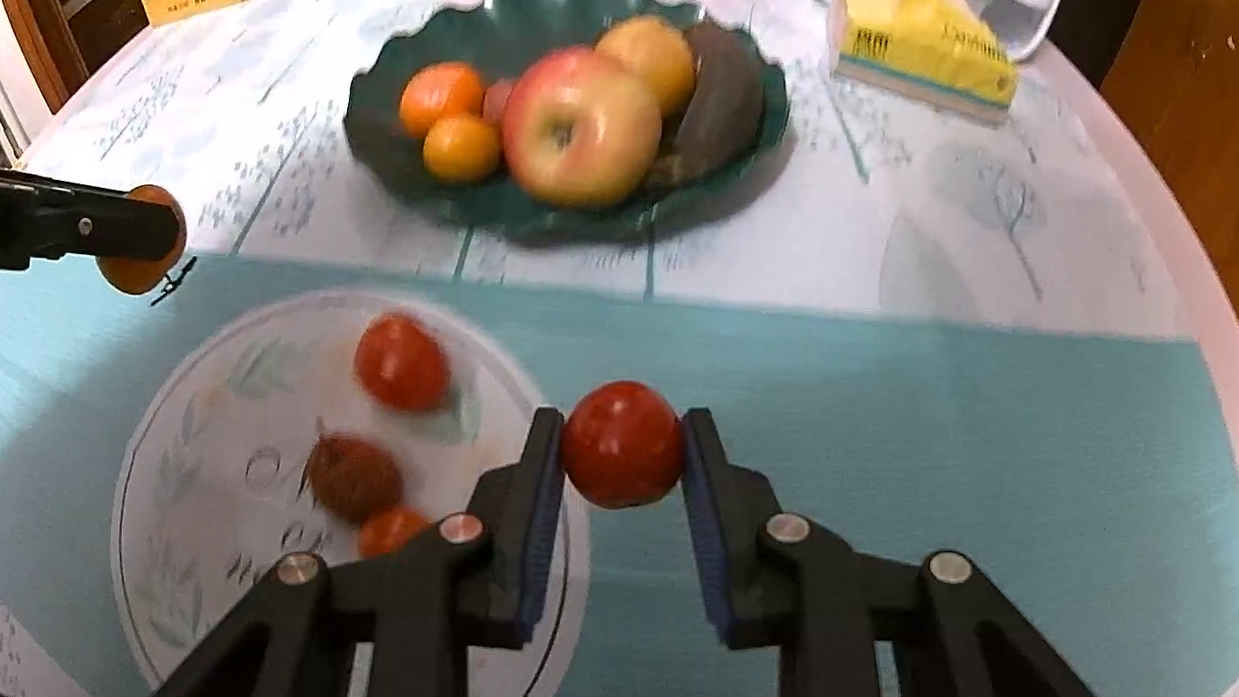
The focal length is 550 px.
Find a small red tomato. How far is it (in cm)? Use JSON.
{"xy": [621, 442], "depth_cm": 10.4}
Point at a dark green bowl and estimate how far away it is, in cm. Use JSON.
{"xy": [512, 30], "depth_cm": 34.1}
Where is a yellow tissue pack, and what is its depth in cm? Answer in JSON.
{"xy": [914, 38], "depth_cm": 29.7}
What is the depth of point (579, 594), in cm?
15.1
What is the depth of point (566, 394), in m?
0.194
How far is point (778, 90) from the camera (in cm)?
27.7
